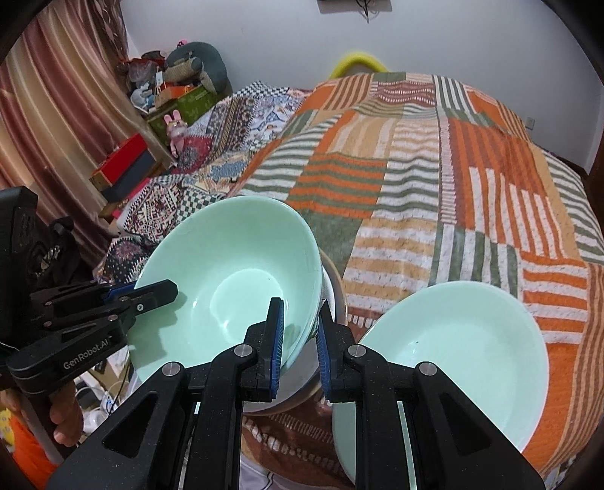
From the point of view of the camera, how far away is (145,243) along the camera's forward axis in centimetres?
59.7

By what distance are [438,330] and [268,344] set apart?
0.15 metres

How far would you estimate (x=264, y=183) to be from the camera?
0.34m

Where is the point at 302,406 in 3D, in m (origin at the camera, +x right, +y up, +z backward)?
(0.006, -0.128, -0.161)

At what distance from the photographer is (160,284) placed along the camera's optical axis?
0.15 meters

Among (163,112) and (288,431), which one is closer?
(288,431)

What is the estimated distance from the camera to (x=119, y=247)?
53.3 cm

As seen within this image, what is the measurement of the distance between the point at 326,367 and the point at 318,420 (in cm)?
12.3

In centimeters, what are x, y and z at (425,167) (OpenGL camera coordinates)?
(16.7, 10.7, -25.4)

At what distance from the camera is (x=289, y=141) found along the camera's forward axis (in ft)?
1.30

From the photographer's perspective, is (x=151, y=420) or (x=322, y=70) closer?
(x=151, y=420)

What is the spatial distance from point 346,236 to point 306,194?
89 millimetres

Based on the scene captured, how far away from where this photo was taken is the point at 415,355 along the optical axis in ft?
0.50

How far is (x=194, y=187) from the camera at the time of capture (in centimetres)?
60.2

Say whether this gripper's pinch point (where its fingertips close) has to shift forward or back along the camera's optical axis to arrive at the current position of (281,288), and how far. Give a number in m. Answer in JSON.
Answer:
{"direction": "forward", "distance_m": 0.030}

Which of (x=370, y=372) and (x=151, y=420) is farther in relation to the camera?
(x=370, y=372)

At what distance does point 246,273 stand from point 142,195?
0.73m

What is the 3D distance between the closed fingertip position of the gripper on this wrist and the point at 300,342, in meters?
0.03

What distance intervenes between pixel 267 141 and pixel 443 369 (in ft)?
2.32

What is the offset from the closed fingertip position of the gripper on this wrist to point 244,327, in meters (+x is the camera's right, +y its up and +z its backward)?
(-0.037, -0.018, -0.026)

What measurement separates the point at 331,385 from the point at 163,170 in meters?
1.16

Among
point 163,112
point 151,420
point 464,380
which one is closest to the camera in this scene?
point 151,420

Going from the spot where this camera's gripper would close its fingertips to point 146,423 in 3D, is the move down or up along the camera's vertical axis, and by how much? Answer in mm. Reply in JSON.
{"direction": "down", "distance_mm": 17}

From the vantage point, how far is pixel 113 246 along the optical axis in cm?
54.0

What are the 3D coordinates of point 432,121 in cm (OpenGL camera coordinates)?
(24.2, 22.9, -31.4)

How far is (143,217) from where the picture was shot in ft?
2.06

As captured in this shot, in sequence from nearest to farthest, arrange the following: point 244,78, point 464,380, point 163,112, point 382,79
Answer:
1. point 464,380
2. point 382,79
3. point 163,112
4. point 244,78
